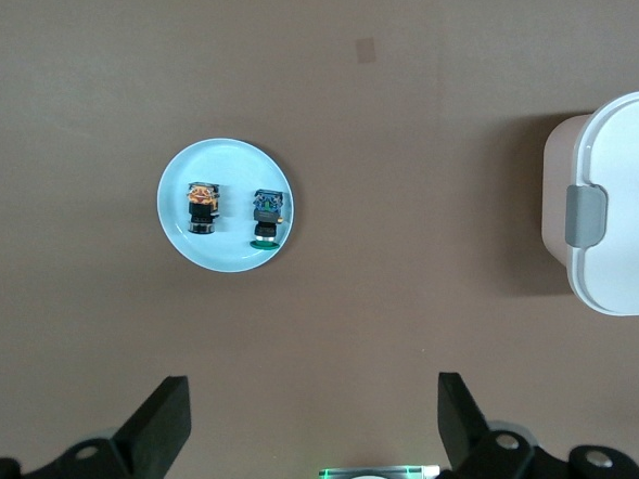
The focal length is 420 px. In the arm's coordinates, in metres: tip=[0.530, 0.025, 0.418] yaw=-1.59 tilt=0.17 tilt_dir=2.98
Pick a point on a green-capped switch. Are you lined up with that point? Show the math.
Green-capped switch: pixel (268, 218)
Going straight down, the gripper lands at: (342, 191)
Error right in the picture ~ -0.097 m
Error up in the picture ~ -0.028 m
Picture right, in the arm's axes = (cos(yaw), sin(yaw)) = (cos(-1.59), sin(-1.59)) = (-0.019, -1.000)
Picture up, in the arm's axes = (-sin(yaw), cos(yaw)) = (1.000, -0.019)
Move = error right * picture right + error up * picture up = -0.097 * (-0.019, -1.000) + (-0.028) * (1.000, -0.019) = (-0.026, 0.098) m
Goal = tip + move = (0.530, 0.025) + (-0.026, 0.098) = (0.504, 0.123) m
Length of the move = sqrt((-0.026)**2 + 0.098**2) = 0.101 m
Lined up (within 0.02 m)? 0.101 >= 0.02, so no
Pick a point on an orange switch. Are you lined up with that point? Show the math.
Orange switch: pixel (201, 208)
Going straight down, the gripper lands at: (342, 191)
Error right in the picture ~ -0.186 m
Error up in the picture ~ -0.013 m
Picture right, in the arm's axes = (cos(yaw), sin(yaw)) = (cos(-1.59), sin(-1.59)) = (-0.019, -1.000)
Picture up, in the arm's axes = (-sin(yaw), cos(yaw)) = (1.000, -0.019)
Move = error right * picture right + error up * picture up = -0.186 * (-0.019, -1.000) + (-0.013) * (1.000, -0.019) = (-0.009, 0.186) m
Goal = tip + move = (0.530, 0.025) + (-0.009, 0.186) = (0.521, 0.211) m
Length of the move = sqrt((-0.009)**2 + 0.186**2) = 0.186 m
Lined up (within 0.02 m)? 0.186 >= 0.02, so no
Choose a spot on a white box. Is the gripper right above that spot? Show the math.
White box: pixel (631, 208)
Going straight down, the gripper lands at: (342, 191)
Error right in the picture ~ 0.288 m
Error up in the picture ~ 0.007 m, ignoring height (the point only appears below the landing spot because of the viewpoint)
Picture right, in the arm's axes = (cos(yaw), sin(yaw)) = (cos(-1.59), sin(-1.59)) = (-0.019, -1.000)
Picture up, in the arm's axes = (-sin(yaw), cos(yaw)) = (1.000, -0.019)
Move = error right * picture right + error up * picture up = 0.288 * (-0.019, -1.000) + 0.007 * (1.000, -0.019) = (0.002, -0.288) m
Goal = tip + move = (0.530, 0.025) + (0.002, -0.288) = (0.532, -0.263) m
Length of the move = sqrt(0.002**2 + (-0.288)**2) = 0.288 m
Lined up (within 0.02 m)? 0.288 >= 0.02, so no
